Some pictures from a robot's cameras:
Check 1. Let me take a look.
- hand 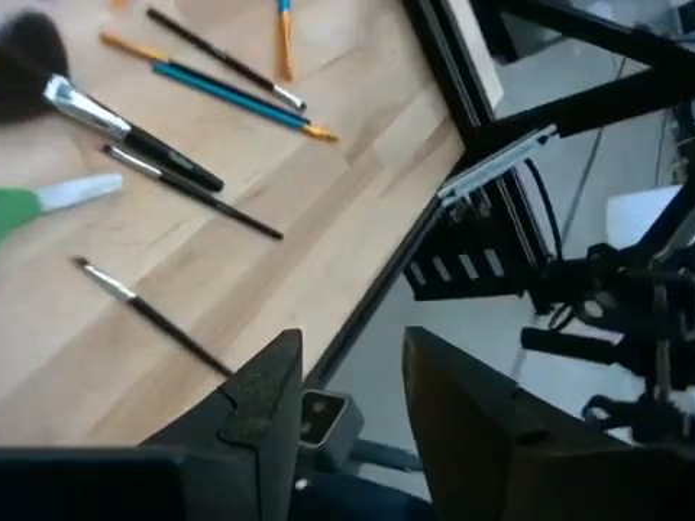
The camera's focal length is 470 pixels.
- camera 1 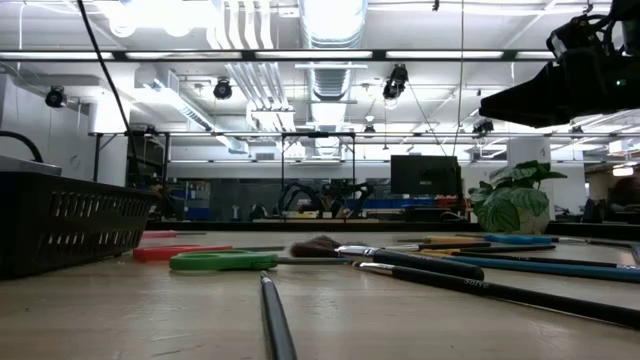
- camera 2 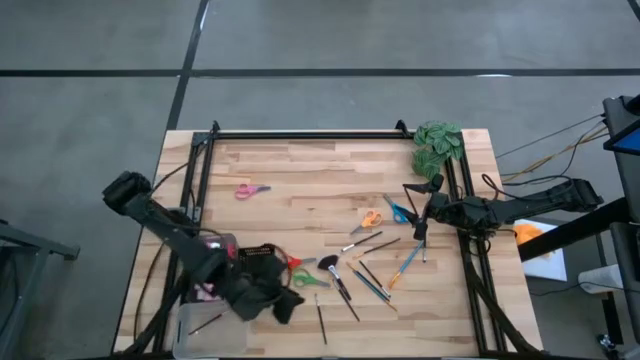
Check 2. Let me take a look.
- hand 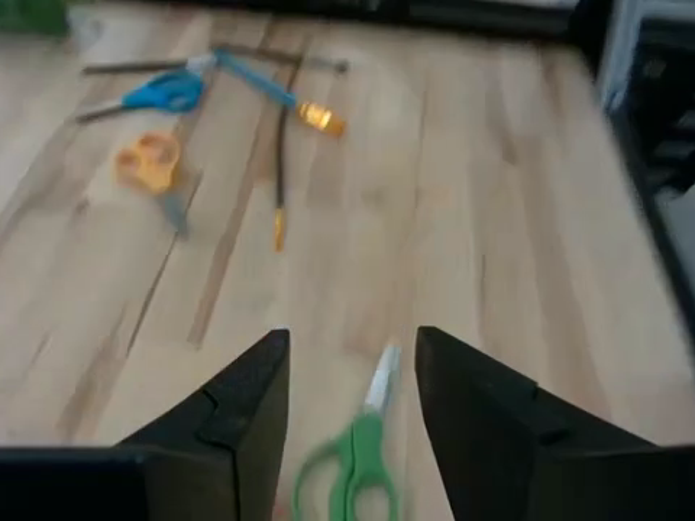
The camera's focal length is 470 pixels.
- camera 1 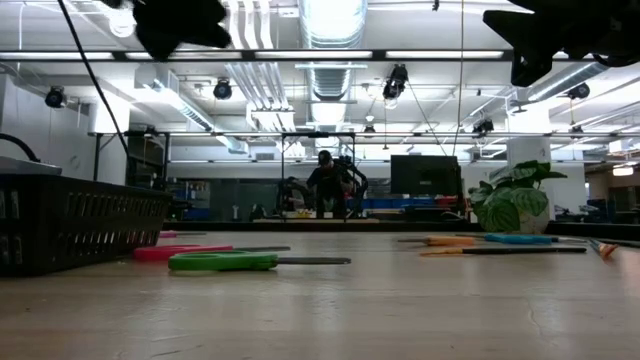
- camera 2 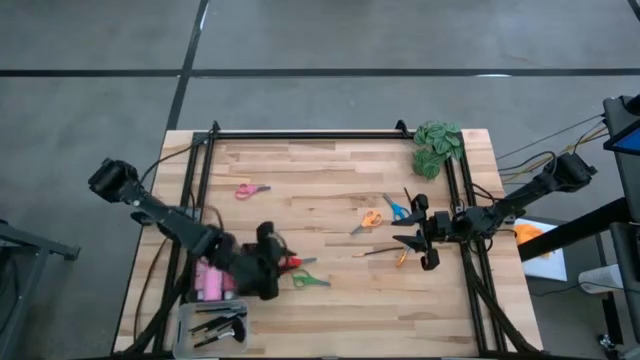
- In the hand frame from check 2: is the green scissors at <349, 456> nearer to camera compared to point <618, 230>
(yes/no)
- Yes
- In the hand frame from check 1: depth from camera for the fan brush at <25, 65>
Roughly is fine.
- The range from the camera to the fan brush at <25, 65> is 9 inches.
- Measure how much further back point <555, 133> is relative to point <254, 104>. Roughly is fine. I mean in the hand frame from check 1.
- The difference in camera distance, point <555, 133> minus point <254, 104>, is 8 inches.
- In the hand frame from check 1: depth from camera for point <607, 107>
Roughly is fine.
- Relative to the camera, point <607, 107> sits at a depth of 20 inches.
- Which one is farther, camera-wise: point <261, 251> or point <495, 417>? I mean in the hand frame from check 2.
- Of point <261, 251> and point <495, 417>, the more distant from the viewpoint is point <261, 251>.
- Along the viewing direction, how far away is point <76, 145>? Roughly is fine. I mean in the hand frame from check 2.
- Seen from the camera, point <76, 145> lies at a depth of 15 inches.
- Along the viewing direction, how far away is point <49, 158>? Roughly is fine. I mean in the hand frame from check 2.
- The depth of point <49, 158> is 15 inches.
